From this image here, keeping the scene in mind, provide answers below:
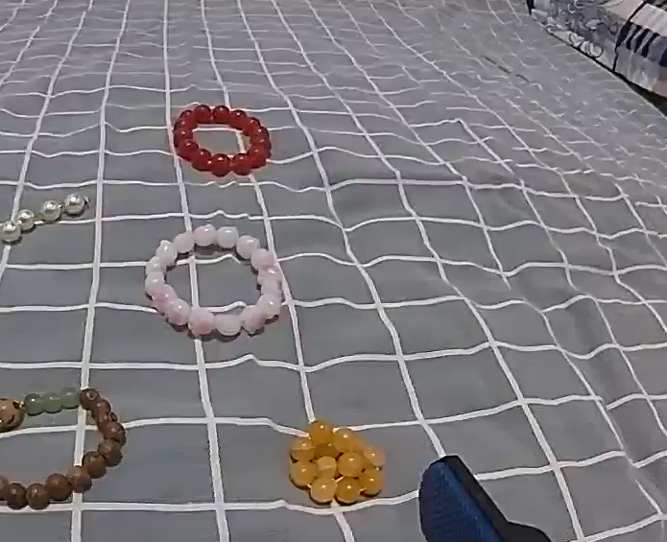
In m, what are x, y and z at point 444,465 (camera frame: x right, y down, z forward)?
(0.023, 0.037, 0.111)

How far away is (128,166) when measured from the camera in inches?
13.96

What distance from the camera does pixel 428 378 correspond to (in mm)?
271

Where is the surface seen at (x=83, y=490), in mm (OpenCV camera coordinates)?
(-83, 75, 178)

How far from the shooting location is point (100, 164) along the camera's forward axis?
35.0 cm

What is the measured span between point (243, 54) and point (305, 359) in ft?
1.362

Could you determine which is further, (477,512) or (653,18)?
(653,18)

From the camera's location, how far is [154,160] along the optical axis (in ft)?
1.198

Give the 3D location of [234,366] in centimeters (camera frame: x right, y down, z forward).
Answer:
(-4.2, 4.2, 25.2)

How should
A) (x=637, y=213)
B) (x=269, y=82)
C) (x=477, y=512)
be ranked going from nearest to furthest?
(x=477, y=512) < (x=637, y=213) < (x=269, y=82)

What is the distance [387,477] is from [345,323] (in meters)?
0.085

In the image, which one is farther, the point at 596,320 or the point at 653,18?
the point at 653,18

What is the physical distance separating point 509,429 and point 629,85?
71.7cm

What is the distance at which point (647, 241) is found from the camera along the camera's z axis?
404mm

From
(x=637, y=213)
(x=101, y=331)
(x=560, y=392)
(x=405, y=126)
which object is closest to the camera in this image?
(x=101, y=331)

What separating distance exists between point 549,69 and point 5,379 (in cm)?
76.1

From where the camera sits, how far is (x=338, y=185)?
0.382 m

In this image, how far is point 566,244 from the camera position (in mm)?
384

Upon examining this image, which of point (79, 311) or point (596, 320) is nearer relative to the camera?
point (79, 311)

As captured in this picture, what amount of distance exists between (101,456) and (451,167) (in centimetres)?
32.0

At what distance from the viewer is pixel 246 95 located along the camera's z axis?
471 mm

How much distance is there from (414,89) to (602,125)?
22.9 cm

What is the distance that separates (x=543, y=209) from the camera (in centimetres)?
40.6
